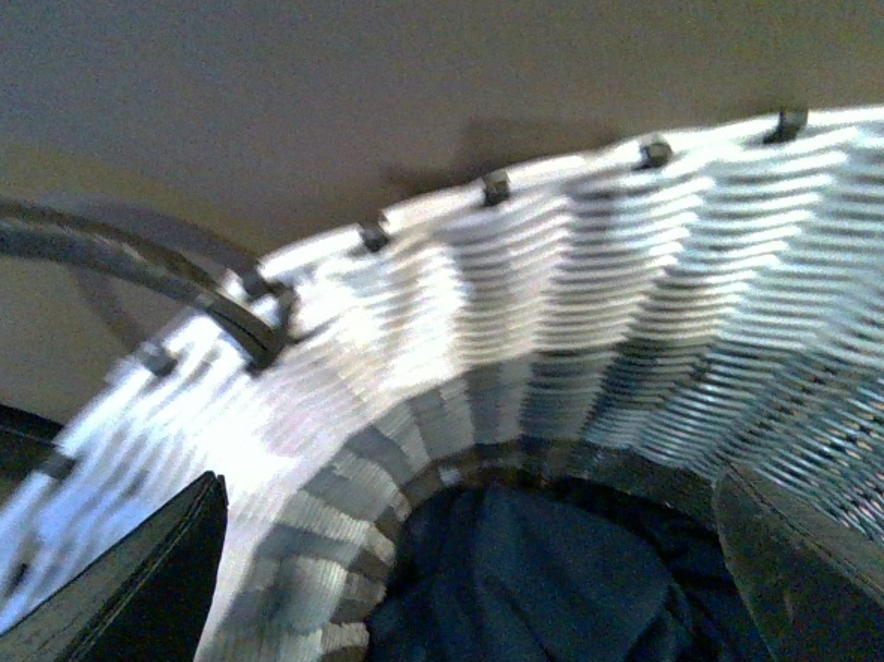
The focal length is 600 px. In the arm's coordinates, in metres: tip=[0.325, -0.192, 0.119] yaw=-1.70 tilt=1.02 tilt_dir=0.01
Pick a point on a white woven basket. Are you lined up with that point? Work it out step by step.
White woven basket: pixel (636, 322)
Going straight down, the gripper lands at: (521, 609)
Offset right in the picture ≈ 0.061 m
Offset up in the picture ≈ 0.099 m
Picture right, in the arm's axes = (cos(yaw), sin(yaw)) = (cos(-1.70), sin(-1.70)) = (-0.129, -0.992)
Picture up, in the arm's axes = (-sin(yaw), cos(yaw)) = (0.992, -0.129)
Move = offset right × picture right + offset up × picture up = 0.061 × (-0.129, -0.992) + 0.099 × (0.992, -0.129) = (0.090, -0.073) m
Target = tip + move = (0.325, -0.192) + (0.090, -0.073) = (0.415, -0.265) m
Length of the move = √(0.090² + (-0.073)²) = 0.116 m
Lined up (within 0.02 m)? 0.116 ≥ 0.02, so no
